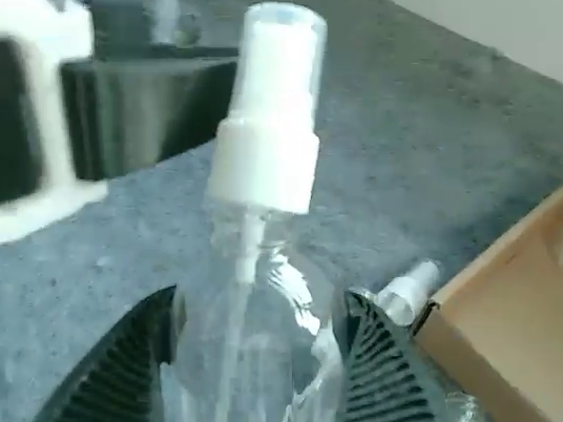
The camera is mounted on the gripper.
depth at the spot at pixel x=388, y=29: 45.1 cm
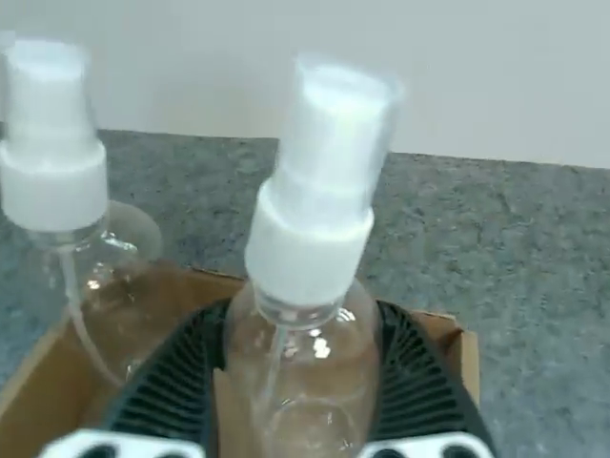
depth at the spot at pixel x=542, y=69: 23.2 cm
